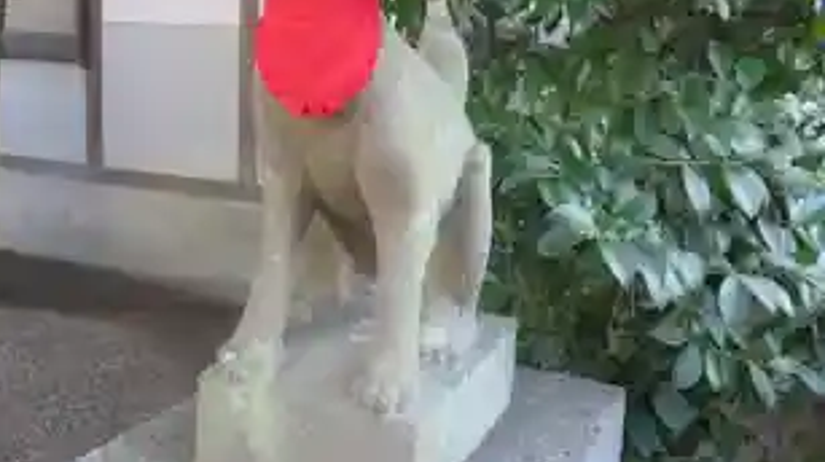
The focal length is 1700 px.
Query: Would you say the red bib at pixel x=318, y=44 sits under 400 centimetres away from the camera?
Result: yes
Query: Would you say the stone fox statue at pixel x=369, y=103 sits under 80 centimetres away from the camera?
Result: no
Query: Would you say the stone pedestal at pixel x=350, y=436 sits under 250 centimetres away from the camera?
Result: yes
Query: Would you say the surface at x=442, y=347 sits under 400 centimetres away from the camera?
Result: yes
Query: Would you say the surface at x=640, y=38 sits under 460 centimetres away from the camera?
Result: yes
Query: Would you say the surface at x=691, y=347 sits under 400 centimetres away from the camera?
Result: yes
